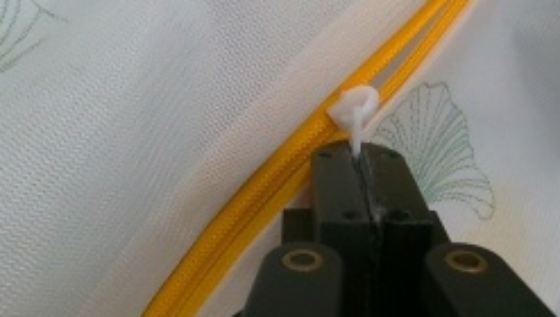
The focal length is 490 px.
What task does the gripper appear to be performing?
Opening or closing a zipper
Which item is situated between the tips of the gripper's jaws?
A small white pull tab
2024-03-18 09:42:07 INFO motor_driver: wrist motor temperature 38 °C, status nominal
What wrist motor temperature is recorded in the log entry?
38 °C
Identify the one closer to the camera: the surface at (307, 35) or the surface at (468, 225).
surface at (307, 35)
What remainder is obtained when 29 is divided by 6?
The remainder is 5.
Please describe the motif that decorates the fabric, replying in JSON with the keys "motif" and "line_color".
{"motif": "fan-shaped leaf", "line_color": "green"}
